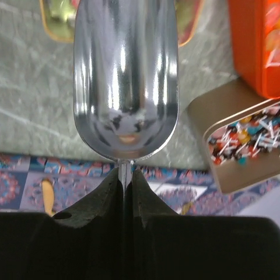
Is the brown tin at (204, 117) nearer than 20 centimetres to the camera or not?

No.

Camera distance of the spot at pixel (161, 169)?

39 centimetres.

Report the depth value at the mat at (0, 181).

33 centimetres.

What is the distance between the camera and the scoop at (125, 87)?

12 centimetres.

Okay, the spot at pixel (227, 95) versus the spot at pixel (62, 76): which one's closer to the camera?

The spot at pixel (62, 76).

Tell me the distance from the camera to the spot at pixel (244, 21).

20 centimetres.

Depth reading at the spot at pixel (233, 134)?

36 centimetres.

